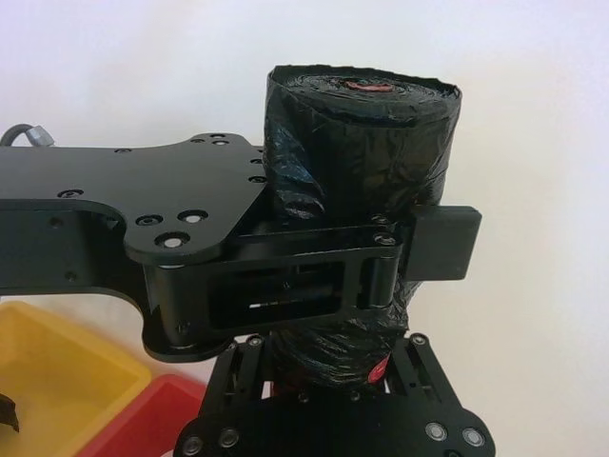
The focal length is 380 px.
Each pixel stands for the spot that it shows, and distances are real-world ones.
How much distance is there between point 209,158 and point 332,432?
0.090m

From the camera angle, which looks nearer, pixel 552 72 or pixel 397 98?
pixel 397 98

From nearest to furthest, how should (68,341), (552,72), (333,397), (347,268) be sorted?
1. (347,268)
2. (333,397)
3. (552,72)
4. (68,341)

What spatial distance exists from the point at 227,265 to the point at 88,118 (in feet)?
0.973

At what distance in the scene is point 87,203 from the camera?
3.53 inches

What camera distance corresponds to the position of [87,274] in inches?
3.35

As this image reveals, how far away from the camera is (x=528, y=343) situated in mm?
228

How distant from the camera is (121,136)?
11.70 inches

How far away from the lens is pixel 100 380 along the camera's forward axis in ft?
1.143

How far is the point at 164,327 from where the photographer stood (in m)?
0.083

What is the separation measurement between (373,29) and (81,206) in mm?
182

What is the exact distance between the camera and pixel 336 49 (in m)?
0.217

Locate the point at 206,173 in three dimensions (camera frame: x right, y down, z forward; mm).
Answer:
(-29, -16, 110)

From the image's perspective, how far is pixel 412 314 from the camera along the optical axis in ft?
0.824

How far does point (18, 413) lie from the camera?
1.114 ft

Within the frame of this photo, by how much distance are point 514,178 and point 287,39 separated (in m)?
0.154

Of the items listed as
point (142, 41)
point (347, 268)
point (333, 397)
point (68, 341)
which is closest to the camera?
point (347, 268)

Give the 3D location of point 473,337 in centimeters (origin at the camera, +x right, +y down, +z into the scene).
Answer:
(10.8, 7.0, 24.0)

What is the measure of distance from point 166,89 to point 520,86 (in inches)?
8.92

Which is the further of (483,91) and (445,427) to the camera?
(483,91)

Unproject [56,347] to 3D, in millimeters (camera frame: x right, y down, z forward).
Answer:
(-241, 115, 358)

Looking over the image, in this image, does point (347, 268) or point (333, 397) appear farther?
point (333, 397)
